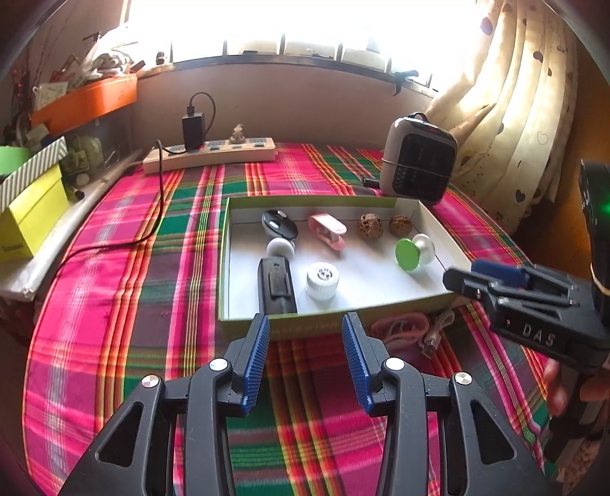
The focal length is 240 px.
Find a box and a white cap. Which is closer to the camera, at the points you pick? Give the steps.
Box: at (376, 288), depth ≈ 20.8 cm
White cap: at (323, 276), depth ≈ 18.7 cm
Compare the depths: 18.7 < 20.8
Closer to the camera: white cap
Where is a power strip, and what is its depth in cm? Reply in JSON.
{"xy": [257, 148], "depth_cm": 37.6}
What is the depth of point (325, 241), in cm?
24.5
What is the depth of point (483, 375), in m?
0.148
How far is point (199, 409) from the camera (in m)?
0.054
